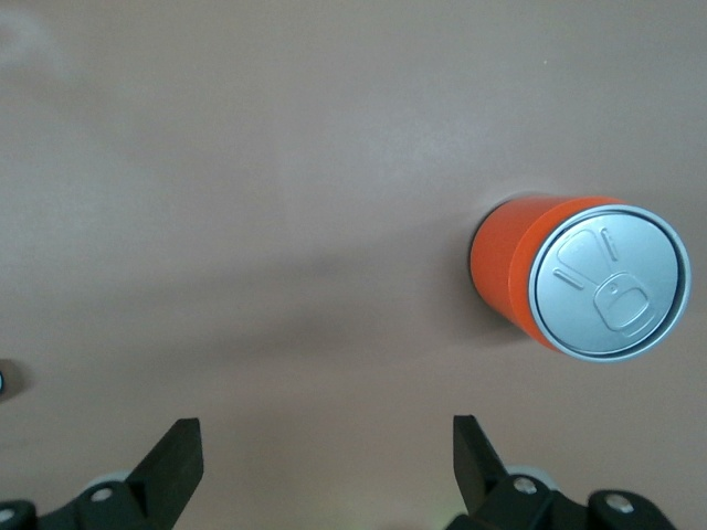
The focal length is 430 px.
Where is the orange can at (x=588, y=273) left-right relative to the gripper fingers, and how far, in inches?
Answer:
9.8in to the right
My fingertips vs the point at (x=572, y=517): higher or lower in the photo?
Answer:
higher
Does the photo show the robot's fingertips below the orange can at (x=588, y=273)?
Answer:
yes
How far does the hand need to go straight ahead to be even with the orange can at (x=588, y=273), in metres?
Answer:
0.272m
